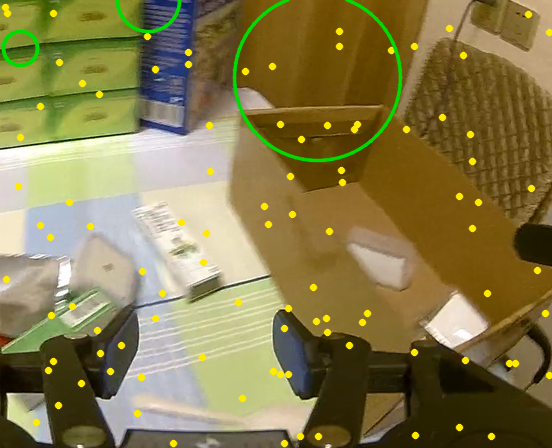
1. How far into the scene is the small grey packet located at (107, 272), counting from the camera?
34.6 centimeters
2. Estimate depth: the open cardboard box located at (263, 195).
42.2 centimeters
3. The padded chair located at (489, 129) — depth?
76.7 centimeters
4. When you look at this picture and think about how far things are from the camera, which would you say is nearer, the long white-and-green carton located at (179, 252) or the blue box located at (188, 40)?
the long white-and-green carton
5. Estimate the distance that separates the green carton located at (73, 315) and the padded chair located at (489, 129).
81.1 centimeters
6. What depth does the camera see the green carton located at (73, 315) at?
29.2 centimeters
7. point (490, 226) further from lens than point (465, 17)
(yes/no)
no
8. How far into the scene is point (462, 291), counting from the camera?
45.2 centimeters
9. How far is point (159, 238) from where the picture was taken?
41.1 centimeters
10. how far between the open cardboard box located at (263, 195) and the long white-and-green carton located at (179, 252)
10.2 centimeters
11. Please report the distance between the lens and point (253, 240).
47.0 centimeters
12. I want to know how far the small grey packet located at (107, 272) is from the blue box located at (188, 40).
34.0 centimeters
